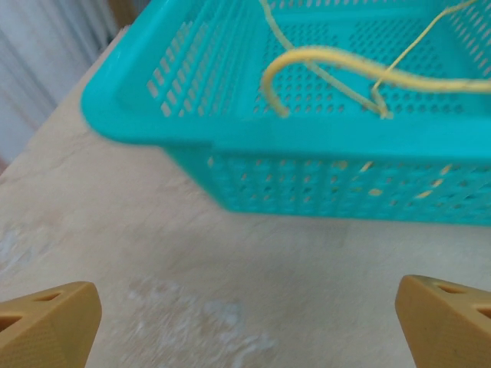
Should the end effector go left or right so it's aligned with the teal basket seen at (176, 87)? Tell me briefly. Left, that's it.
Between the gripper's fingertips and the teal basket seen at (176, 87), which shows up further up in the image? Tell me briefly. In the image, the teal basket seen at (176, 87) appears further up.
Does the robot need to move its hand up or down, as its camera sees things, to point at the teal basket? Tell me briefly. Up in the wrist-cam view.
